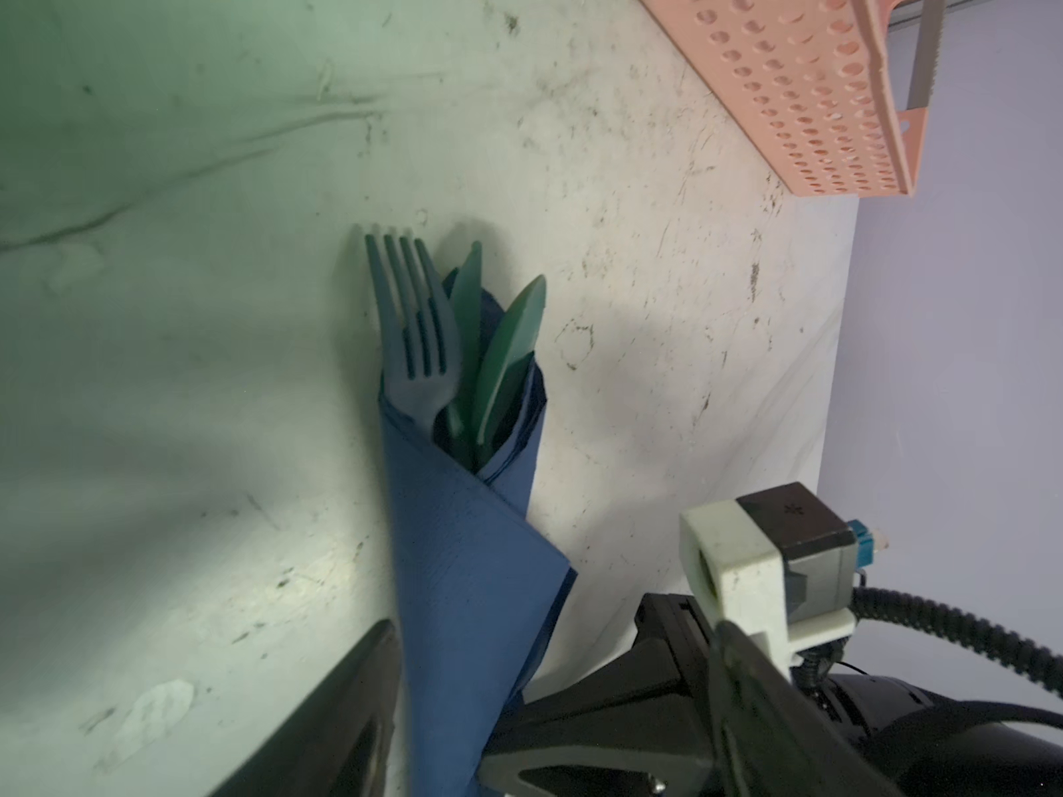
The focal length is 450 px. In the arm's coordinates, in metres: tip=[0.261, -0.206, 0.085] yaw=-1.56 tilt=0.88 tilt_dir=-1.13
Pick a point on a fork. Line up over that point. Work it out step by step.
Fork: at (422, 339)
Where the gripper would land: (416, 562)
Error right in the image ≈ 0.006 m
Error up in the image ≈ 0.060 m
Image right, in the arm's axes = (cos(yaw), sin(yaw)) = (cos(-1.56), sin(-1.56)) = (0.011, -1.000)
Image up, in the arm's axes = (-sin(yaw), cos(yaw)) = (1.000, 0.011)
Move = error right × image right + error up × image up = 0.006 × (0.011, -1.000) + 0.060 × (1.000, 0.011) = (0.060, -0.005) m
Target = tip + move = (0.261, -0.206) + (0.060, -0.005) = (0.321, -0.211) m
Length of the move = √(0.060² + (-0.005)²) = 0.060 m
Lined up before the move (within 0.02 m)? 0.060 ≥ 0.02, so no
